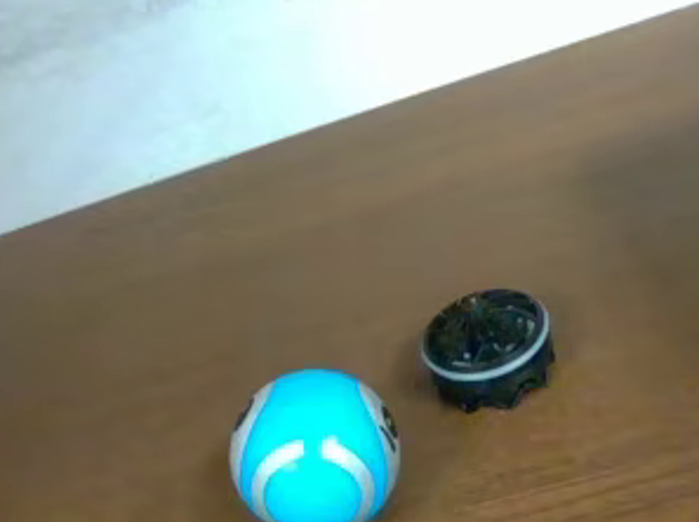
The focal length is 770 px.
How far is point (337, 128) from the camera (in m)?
0.574
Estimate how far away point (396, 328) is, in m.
0.368
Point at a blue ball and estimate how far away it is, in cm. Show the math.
Location: (314, 454)
Opposite edges: (231, 453), (398, 453)
Size in pixels = 398 − 231 = 167 px
Physical size ≈ 5.7 cm
Depth = focal length × physical size / size in pixels = 770 × 5.7 / 167 = 26.3 cm
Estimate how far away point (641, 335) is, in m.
0.310
